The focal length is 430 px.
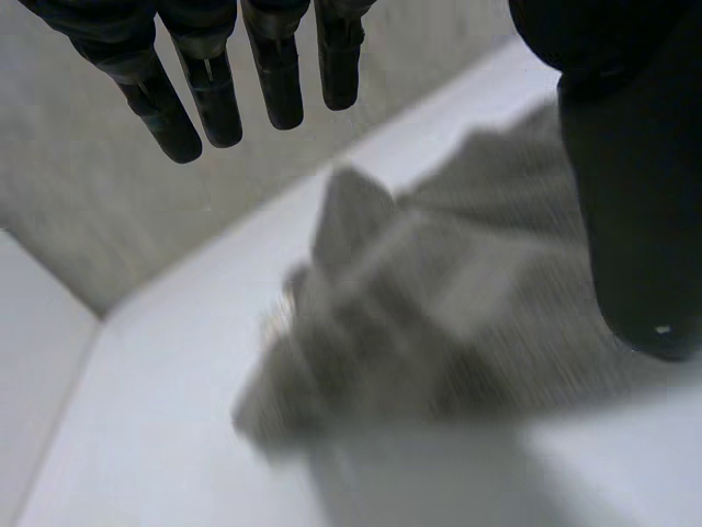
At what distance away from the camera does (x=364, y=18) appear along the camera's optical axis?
2.223ft

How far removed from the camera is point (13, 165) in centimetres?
59.3

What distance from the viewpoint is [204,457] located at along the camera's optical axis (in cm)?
32.9

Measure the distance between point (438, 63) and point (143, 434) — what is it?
0.70 metres

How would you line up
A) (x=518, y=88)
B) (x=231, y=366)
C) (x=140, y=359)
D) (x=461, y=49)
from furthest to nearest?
(x=461, y=49) > (x=518, y=88) > (x=140, y=359) > (x=231, y=366)

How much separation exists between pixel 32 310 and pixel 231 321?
1.067ft

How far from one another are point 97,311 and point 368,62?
597 millimetres

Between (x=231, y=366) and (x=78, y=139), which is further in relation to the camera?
(x=78, y=139)

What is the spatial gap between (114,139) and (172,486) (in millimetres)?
508

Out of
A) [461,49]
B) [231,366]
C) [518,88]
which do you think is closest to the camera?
[231,366]

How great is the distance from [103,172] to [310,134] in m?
0.32

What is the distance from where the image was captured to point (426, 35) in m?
0.72

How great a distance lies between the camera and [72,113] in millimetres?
595

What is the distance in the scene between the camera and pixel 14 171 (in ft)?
1.96

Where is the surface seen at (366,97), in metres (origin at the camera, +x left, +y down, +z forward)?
(-0.025, -0.285, 0.719)

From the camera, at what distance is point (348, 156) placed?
0.70m

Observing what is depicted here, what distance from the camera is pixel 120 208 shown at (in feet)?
2.15

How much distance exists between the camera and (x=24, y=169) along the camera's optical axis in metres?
0.60

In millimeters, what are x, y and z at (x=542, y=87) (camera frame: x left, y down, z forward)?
(-253, -239, 568)

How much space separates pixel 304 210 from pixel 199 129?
215 mm

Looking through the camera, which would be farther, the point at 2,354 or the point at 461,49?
the point at 461,49

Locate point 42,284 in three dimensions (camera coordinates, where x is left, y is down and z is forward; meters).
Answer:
(0.450, 0.026, 0.619)

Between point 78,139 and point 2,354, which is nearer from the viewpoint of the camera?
point 2,354
